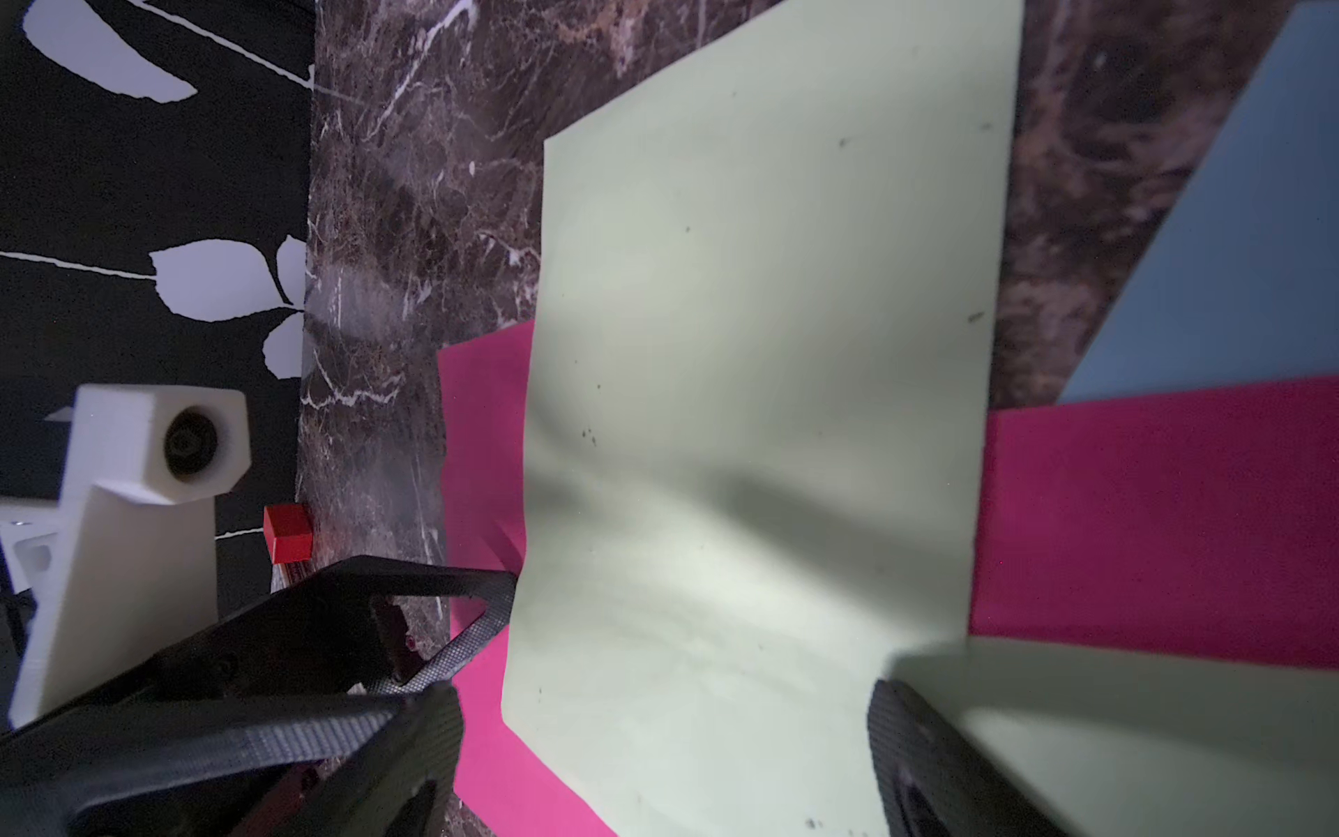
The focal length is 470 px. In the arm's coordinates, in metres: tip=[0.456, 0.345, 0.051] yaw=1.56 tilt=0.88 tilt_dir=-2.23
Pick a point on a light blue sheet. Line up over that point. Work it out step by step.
Light blue sheet: at (1215, 254)
Where the gripper would land: (751, 650)
Offset right in the picture ~ 0.076 m
Offset up in the picture ~ 0.074 m
Picture right, in the arm's axes = (cos(yaw), sin(yaw)) = (cos(1.56), sin(1.56)) = (0.011, 1.000)
Picture up, in the arm's axes = (-sin(yaw), cos(yaw)) = (-1.000, 0.011)
Move = offset right * picture right + offset up * picture up = 0.076 * (0.011, 1.000) + 0.074 * (-1.000, 0.011) = (-0.073, 0.077) m
Goal = tip + move = (0.456, 0.345) + (-0.073, 0.077) = (0.383, 0.422) m
Length of the move = sqrt((-0.073)**2 + 0.077**2) = 0.106 m
Lined up already (within 0.02 m)? 0.106 >= 0.02, so no
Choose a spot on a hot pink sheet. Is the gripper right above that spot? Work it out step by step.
Hot pink sheet: at (1160, 533)
Where the gripper would land: (751, 650)
Offset right in the picture ~ 0.071 m
Offset up in the picture ~ 0.037 m
Picture right, in the arm's axes = (cos(yaw), sin(yaw)) = (cos(1.56), sin(1.56)) = (0.011, 1.000)
Picture up, in the arm's axes = (-sin(yaw), cos(yaw)) = (-1.000, 0.011)
Move = offset right * picture right + offset up * picture up = 0.071 * (0.011, 1.000) + 0.037 * (-1.000, 0.011) = (-0.036, 0.071) m
Goal = tip + move = (0.456, 0.345) + (-0.036, 0.071) = (0.420, 0.416) m
Length of the move = sqrt((-0.036)**2 + 0.071**2) = 0.080 m
Lined up (within 0.02 m)? 0.080 >= 0.02, so no
